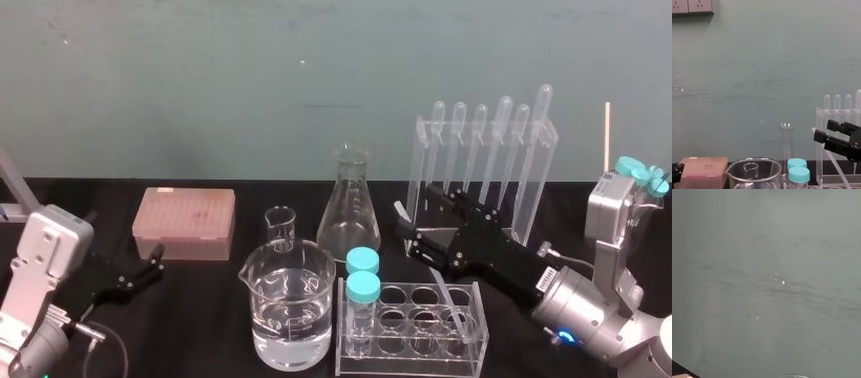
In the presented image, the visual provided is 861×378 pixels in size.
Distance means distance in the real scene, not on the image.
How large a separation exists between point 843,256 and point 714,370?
1.943ft

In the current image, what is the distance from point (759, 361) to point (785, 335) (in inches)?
5.08

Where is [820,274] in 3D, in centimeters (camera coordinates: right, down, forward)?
(12.0, -2.0, 78.2)

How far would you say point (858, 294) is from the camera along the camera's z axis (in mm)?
715

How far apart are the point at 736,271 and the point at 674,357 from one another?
1.682 feet

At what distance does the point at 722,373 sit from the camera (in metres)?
1.051

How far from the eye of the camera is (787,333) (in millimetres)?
853

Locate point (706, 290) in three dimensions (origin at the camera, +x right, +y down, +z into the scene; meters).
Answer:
(-0.205, 0.025, 1.108)

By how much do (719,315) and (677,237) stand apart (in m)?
0.386

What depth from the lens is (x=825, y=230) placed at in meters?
0.774

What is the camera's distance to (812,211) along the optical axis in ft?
2.626

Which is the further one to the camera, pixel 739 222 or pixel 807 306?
pixel 739 222

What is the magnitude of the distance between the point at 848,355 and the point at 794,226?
32.9cm

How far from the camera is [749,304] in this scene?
955 mm

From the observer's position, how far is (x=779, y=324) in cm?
87.2

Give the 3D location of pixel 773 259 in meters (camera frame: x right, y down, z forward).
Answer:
(0.015, -0.063, 0.887)

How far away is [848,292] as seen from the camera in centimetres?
73.4

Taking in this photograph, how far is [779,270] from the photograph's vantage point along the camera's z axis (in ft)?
2.863

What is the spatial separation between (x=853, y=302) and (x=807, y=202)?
26.1 centimetres
